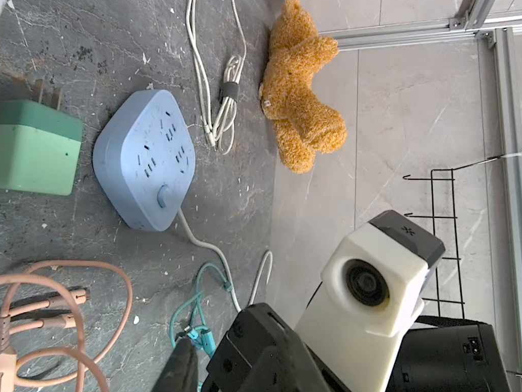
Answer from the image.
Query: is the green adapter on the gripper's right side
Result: no
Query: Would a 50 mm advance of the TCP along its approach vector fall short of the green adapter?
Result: yes
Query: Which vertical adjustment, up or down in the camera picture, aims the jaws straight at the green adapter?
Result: up
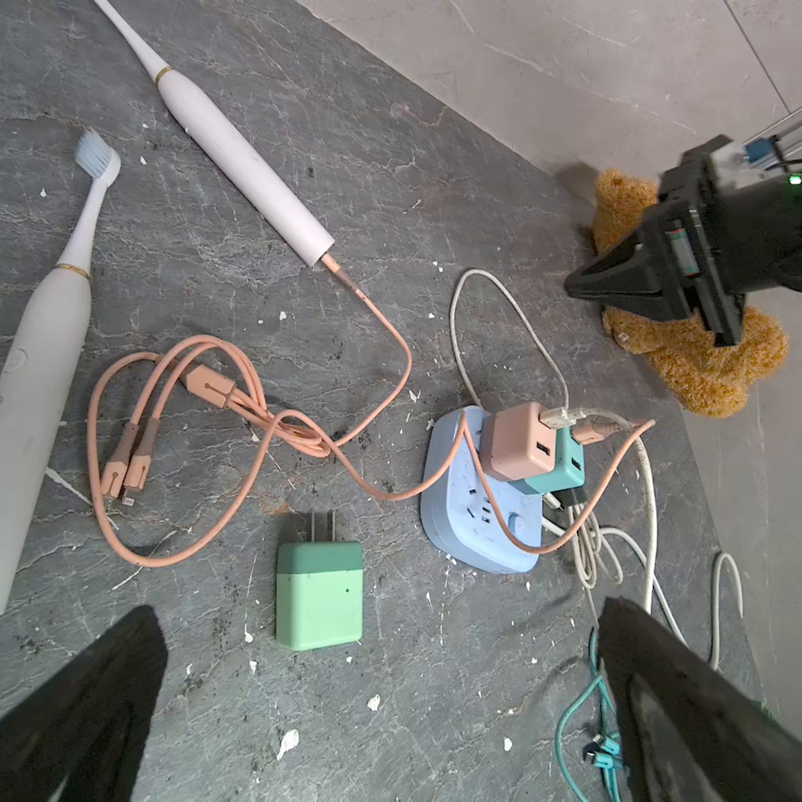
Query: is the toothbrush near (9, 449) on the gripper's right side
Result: no
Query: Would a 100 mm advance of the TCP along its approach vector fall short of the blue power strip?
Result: yes
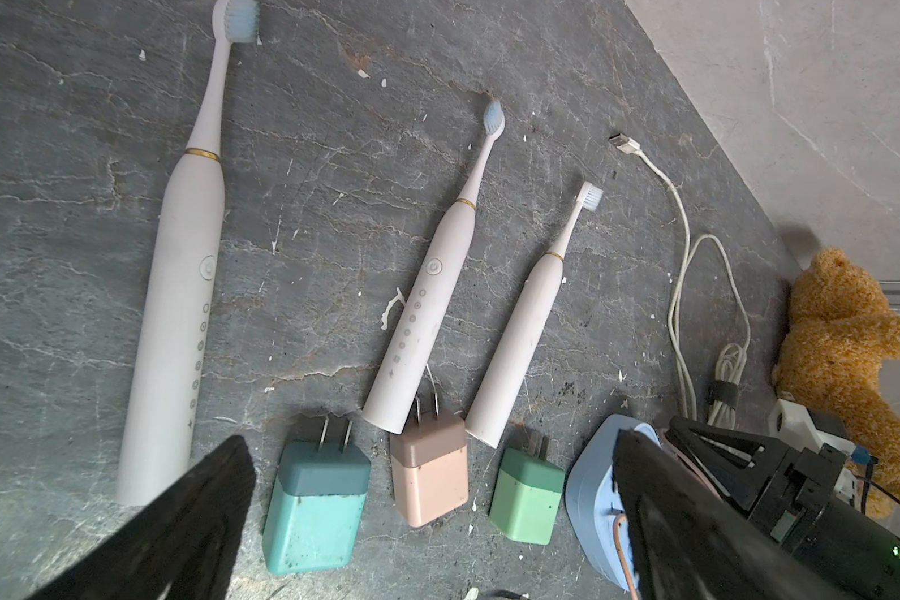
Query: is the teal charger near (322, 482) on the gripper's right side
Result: no
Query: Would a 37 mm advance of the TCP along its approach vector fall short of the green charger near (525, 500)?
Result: yes
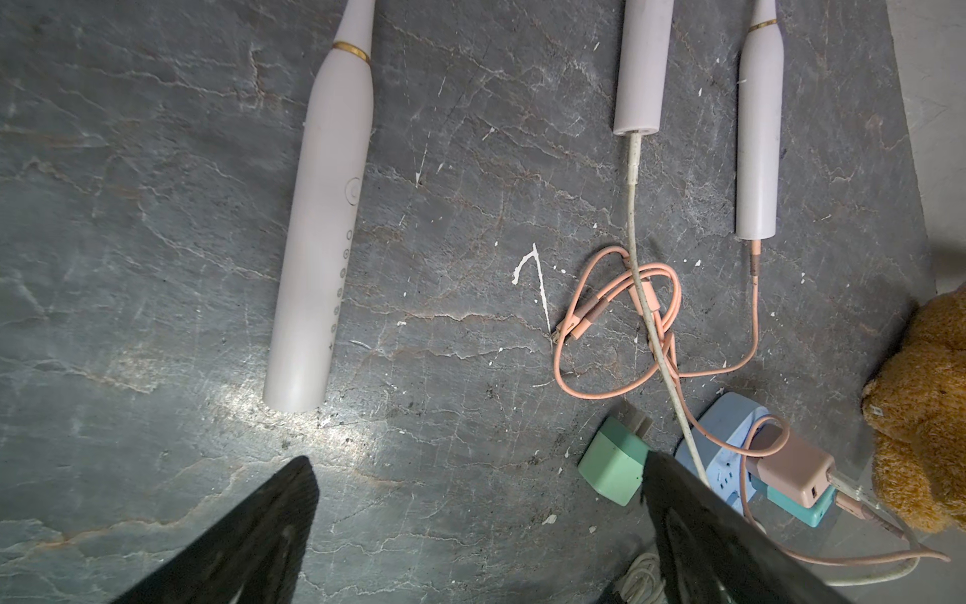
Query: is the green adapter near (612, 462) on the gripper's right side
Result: yes
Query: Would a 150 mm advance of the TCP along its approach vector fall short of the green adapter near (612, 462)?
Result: no
